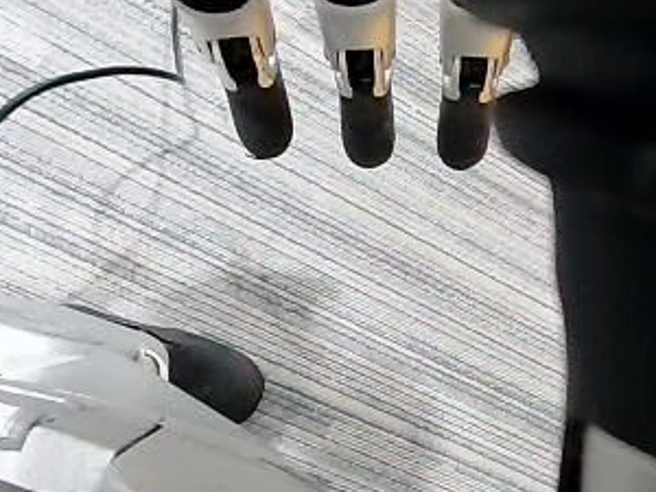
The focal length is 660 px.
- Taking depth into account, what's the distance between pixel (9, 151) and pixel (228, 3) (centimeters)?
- I get 50.6 centimeters.
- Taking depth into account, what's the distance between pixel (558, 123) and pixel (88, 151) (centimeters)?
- I get 57.7 centimeters.
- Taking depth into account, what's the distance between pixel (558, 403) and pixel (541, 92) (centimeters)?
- I get 66.7 centimeters.
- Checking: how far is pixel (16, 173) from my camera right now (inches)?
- Its depth is about 22.6 inches.
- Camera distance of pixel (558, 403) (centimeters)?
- That's 66.3 centimeters.
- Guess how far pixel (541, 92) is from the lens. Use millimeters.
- 60 millimeters or so.
